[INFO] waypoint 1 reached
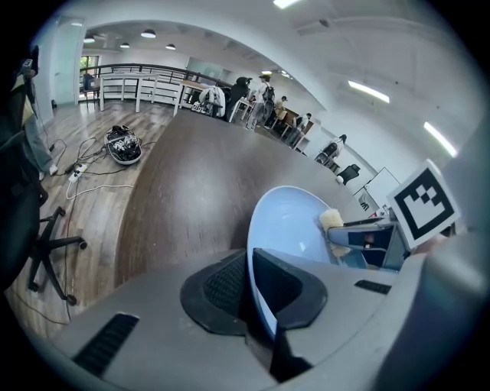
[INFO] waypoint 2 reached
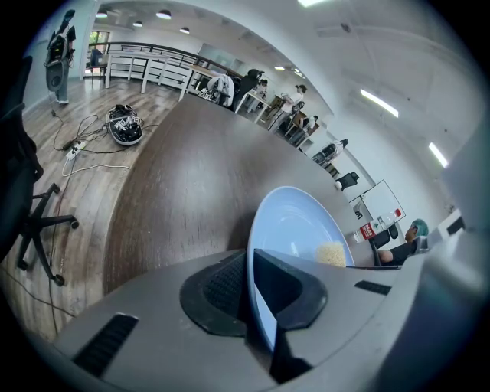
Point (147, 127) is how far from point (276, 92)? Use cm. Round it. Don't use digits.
Four hundred ninety-seven centimetres.
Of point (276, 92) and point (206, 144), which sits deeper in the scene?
Point (276, 92).
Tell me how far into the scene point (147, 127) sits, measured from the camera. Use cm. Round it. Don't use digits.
Ninety-eight centimetres.
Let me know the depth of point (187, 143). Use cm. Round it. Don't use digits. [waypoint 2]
Seventeen centimetres.
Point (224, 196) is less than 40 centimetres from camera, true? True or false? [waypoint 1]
True.
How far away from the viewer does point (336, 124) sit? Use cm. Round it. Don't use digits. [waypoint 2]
Three hundred twenty-eight centimetres.
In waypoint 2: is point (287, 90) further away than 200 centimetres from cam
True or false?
True.
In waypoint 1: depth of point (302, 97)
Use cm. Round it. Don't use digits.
Three hundred fifty-eight centimetres.
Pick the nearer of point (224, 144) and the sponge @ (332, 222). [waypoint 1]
The sponge @ (332, 222).
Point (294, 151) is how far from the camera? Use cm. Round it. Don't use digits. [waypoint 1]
Fifty-eight centimetres.
